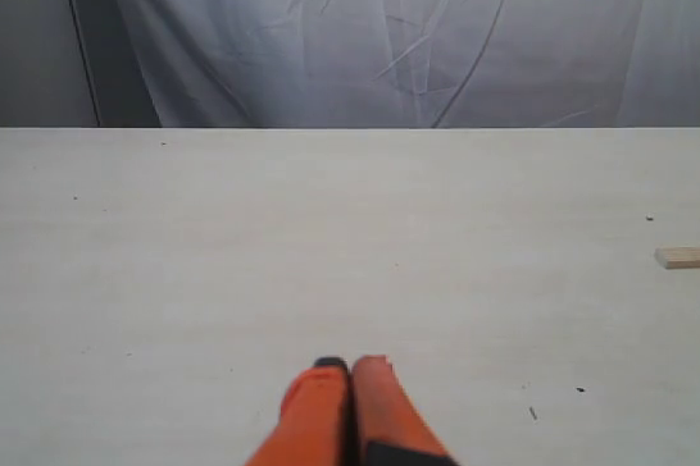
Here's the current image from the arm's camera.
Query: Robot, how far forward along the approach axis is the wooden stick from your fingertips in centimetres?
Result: 33.5
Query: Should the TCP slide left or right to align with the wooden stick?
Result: right
